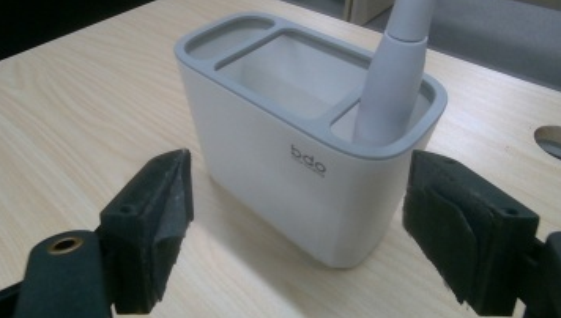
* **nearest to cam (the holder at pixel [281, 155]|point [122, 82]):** The holder at pixel [281, 155].
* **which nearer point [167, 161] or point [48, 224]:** Point [167, 161].
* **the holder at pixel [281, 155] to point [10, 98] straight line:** 33.3 centimetres.
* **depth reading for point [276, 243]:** 23.7 centimetres.
